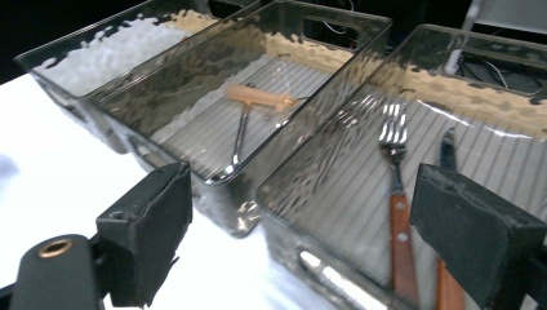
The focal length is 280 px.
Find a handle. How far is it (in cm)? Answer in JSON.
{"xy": [403, 273], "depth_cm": 18.7}
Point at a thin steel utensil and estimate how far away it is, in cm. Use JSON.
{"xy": [392, 140], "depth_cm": 27.7}
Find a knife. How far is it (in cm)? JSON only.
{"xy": [449, 288], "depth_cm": 17.8}
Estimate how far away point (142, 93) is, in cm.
27.5
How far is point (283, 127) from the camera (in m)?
0.196
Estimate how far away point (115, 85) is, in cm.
26.0
